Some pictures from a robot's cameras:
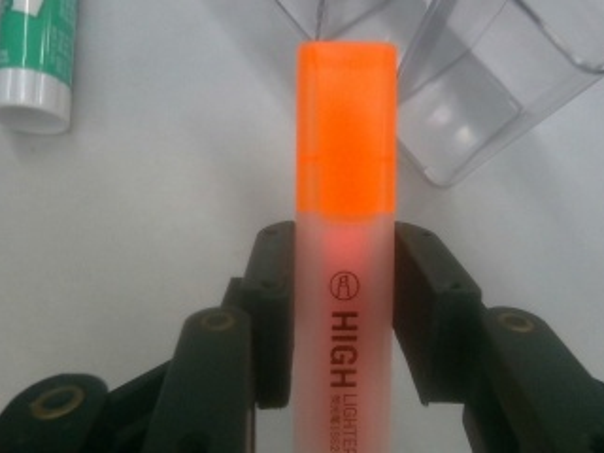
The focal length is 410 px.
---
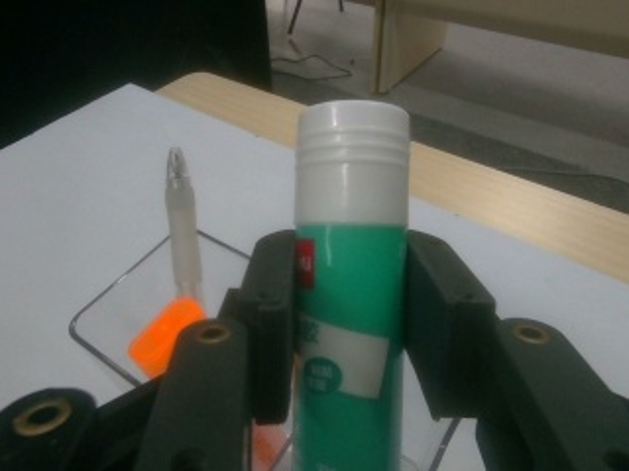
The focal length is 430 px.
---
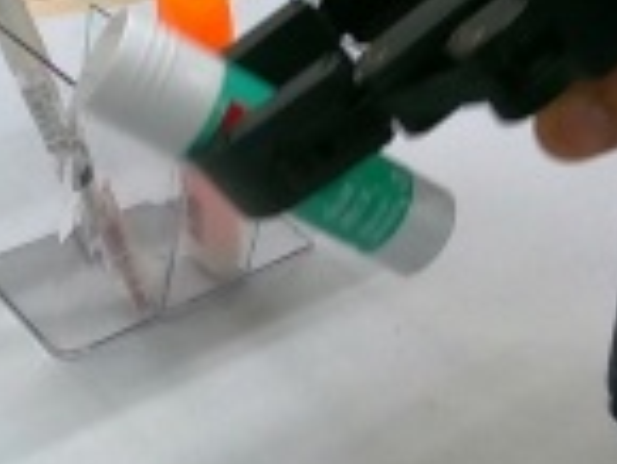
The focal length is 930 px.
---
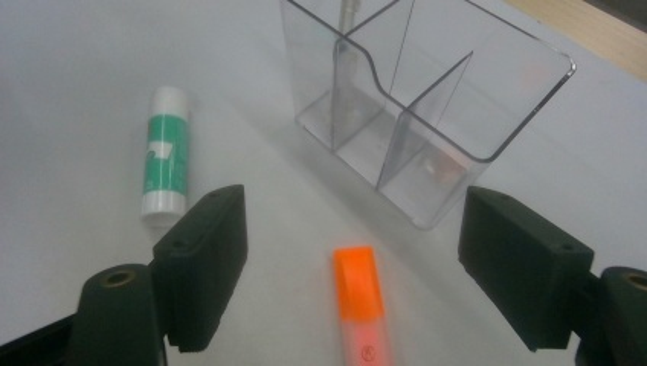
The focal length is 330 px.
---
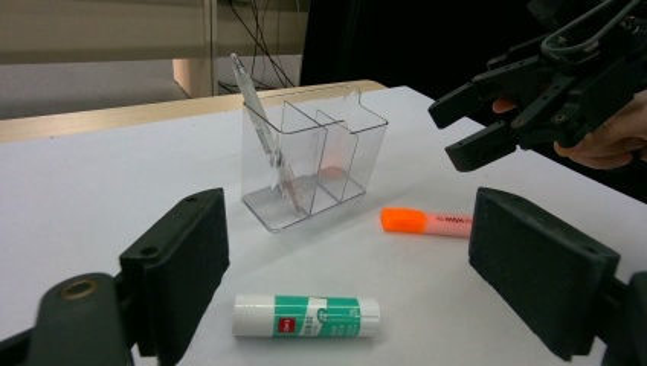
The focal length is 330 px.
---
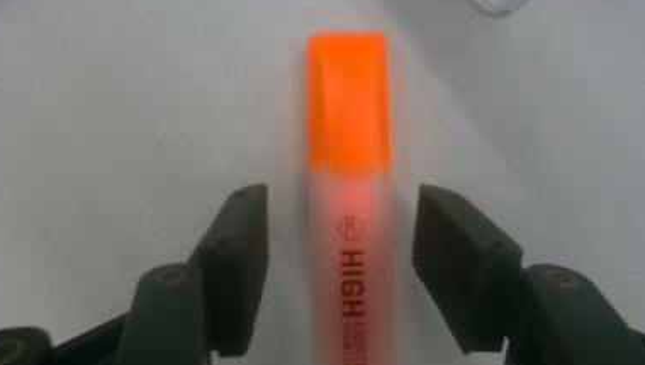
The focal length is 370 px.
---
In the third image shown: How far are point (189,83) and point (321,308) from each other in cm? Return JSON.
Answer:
{"result_cm": 16.8}
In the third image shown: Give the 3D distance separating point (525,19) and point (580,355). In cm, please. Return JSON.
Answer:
{"result_cm": 22.1}
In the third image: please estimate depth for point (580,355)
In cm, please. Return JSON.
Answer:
{"result_cm": 36.7}
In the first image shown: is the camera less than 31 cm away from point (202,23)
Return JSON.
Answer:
{"result": true}
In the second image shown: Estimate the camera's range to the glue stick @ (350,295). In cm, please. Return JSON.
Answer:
{"result_cm": 7.4}
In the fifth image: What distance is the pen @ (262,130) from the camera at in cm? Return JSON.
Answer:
{"result_cm": 25.7}
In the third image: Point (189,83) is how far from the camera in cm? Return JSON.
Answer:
{"result_cm": 20.2}
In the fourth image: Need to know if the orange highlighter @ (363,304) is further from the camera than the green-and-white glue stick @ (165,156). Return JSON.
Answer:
{"result": false}
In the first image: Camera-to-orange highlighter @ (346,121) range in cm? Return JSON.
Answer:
{"result_cm": 7.6}
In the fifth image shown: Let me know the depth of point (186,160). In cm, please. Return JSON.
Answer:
{"result_cm": 36.3}
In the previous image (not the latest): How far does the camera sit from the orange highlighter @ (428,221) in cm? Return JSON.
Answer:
{"result_cm": 32.5}
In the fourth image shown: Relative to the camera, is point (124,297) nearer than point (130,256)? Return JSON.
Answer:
{"result": true}
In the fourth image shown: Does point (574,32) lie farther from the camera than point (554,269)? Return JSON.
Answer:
{"result": true}
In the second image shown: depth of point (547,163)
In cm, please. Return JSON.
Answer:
{"result_cm": 147.5}
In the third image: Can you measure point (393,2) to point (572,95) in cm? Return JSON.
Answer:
{"result_cm": 5.5}
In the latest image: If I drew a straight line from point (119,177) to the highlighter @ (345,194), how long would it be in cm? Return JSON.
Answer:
{"result_cm": 7.4}
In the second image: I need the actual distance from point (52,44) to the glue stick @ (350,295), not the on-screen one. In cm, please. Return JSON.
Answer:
{"result_cm": 84.5}
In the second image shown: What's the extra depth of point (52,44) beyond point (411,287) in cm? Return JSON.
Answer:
{"result_cm": 62.8}
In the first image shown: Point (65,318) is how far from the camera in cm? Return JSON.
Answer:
{"result_cm": 15.2}
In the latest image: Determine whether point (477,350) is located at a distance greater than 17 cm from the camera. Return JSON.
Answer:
{"result": false}
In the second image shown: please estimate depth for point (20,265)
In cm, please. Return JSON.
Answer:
{"result_cm": 30.7}
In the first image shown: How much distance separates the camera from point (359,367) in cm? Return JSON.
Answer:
{"result_cm": 8.1}
